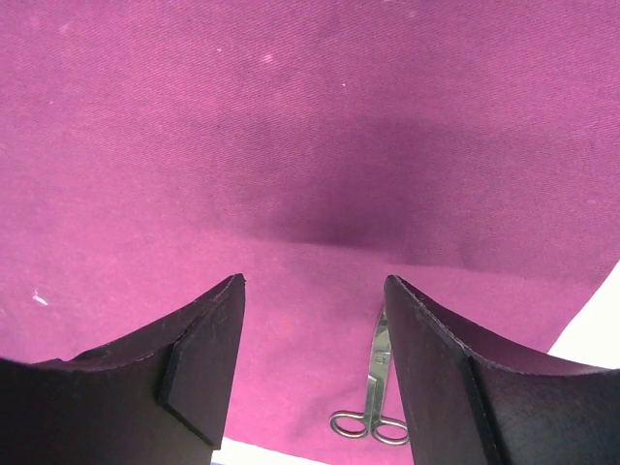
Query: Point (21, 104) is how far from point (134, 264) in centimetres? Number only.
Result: 8.5
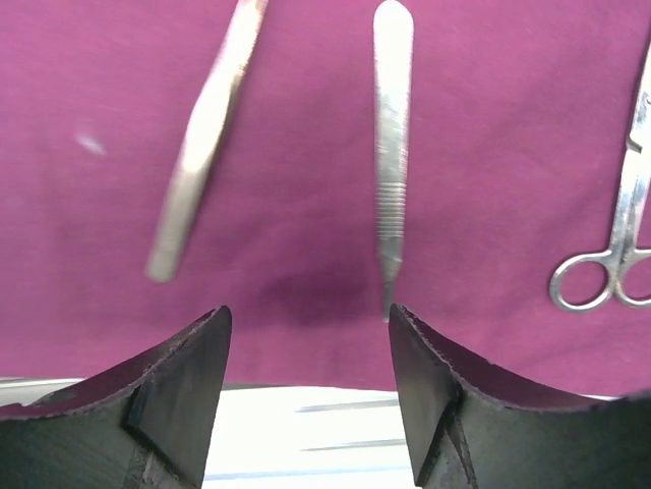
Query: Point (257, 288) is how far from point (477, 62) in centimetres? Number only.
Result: 12.5
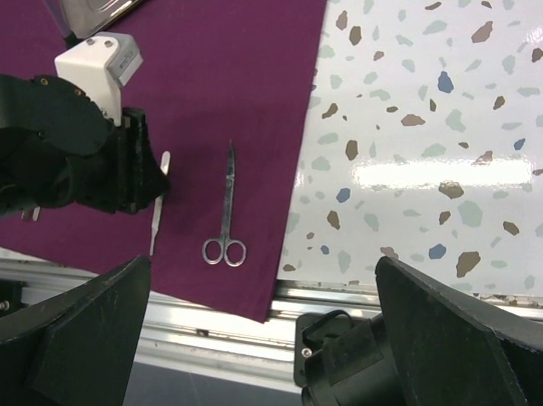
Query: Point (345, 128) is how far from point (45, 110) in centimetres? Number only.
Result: 26.5
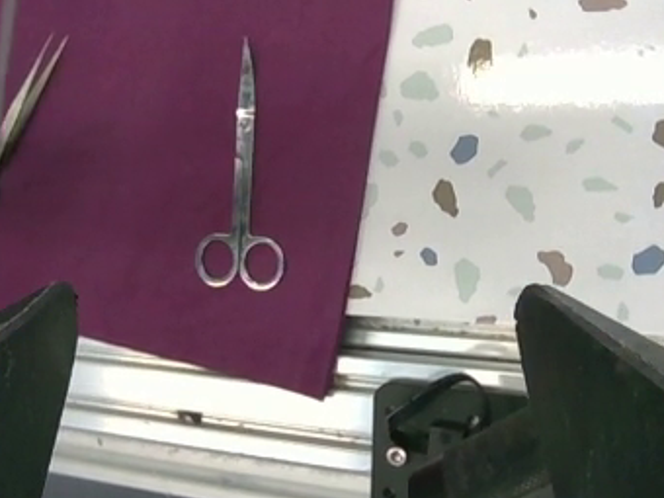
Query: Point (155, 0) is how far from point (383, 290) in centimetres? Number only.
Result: 21.6
